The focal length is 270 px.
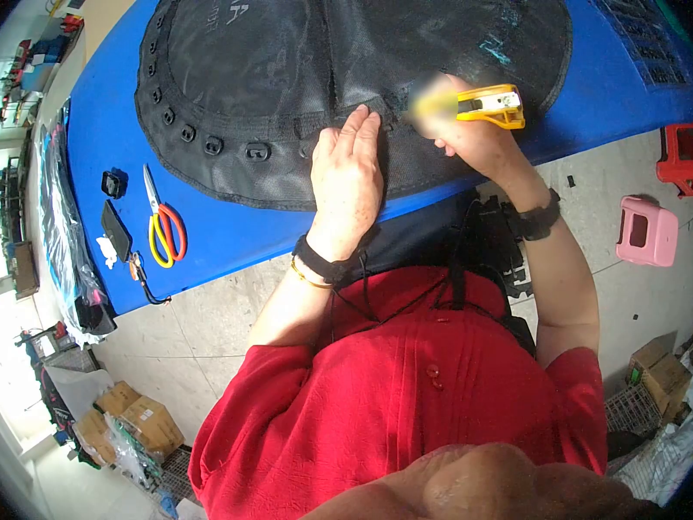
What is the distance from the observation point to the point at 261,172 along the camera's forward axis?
33.4 centimetres

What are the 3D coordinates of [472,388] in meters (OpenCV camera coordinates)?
(0.112, 0.115, 0.199)

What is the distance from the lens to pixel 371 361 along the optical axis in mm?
215

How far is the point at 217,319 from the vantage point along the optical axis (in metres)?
1.402

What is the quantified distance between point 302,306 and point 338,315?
3.21 inches

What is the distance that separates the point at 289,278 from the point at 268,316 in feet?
0.209

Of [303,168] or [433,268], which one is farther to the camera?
[433,268]

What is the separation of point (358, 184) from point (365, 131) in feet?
0.209

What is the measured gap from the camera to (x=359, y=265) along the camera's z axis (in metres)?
0.417

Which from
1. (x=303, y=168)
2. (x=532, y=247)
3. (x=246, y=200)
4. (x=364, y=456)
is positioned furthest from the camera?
(x=246, y=200)

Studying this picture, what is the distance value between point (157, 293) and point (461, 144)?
1.971 ft

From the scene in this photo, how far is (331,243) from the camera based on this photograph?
0.985 ft

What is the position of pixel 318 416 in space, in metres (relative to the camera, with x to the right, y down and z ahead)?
(-0.022, 0.128, 0.190)

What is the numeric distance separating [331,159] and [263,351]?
0.833 ft

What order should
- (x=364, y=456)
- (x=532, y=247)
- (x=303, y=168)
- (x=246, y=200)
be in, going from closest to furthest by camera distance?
(x=364, y=456) → (x=532, y=247) → (x=303, y=168) → (x=246, y=200)

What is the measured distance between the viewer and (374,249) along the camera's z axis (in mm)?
420

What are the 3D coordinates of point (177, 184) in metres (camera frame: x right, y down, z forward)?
(-0.298, -0.132, 0.387)

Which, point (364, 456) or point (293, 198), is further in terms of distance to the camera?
point (293, 198)

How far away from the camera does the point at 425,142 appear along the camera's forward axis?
29.0cm

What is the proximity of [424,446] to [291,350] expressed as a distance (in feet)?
0.701

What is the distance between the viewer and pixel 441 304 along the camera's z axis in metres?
0.355

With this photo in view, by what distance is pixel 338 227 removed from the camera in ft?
0.955
